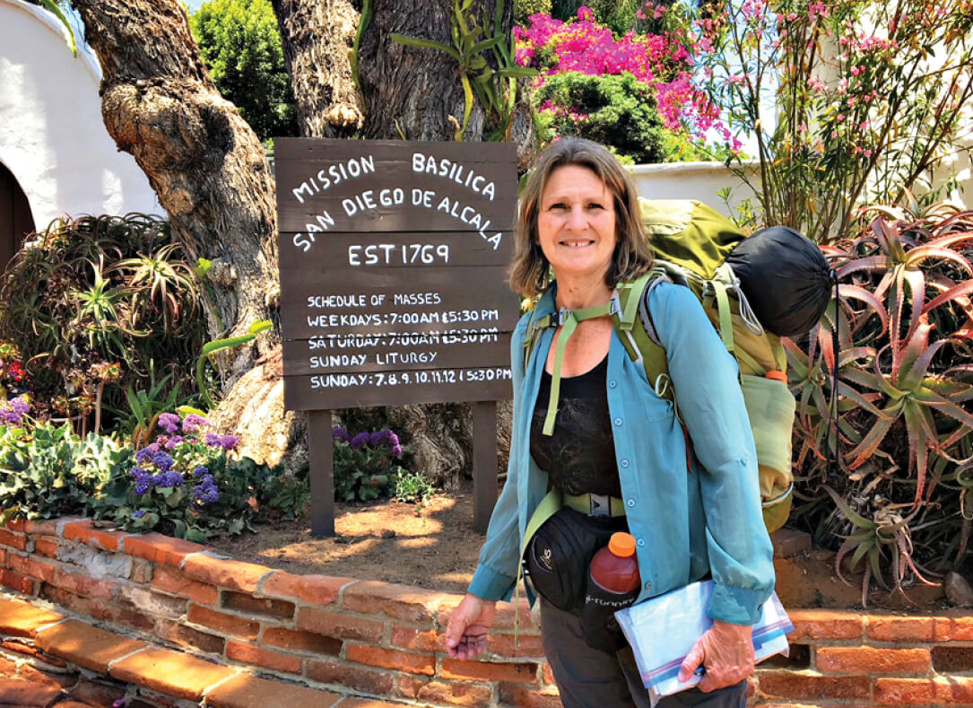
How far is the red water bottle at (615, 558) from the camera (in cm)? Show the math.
Endpoints: (617, 531), (617, 593)
Actual size ≈ 11.7 cm
Apparent size = 593 − 531 = 62 px
Focal length ≈ 810 px
Depth = focal length × actual size / apparent size = 810 × 11.7 / 62 = 152.9 cm
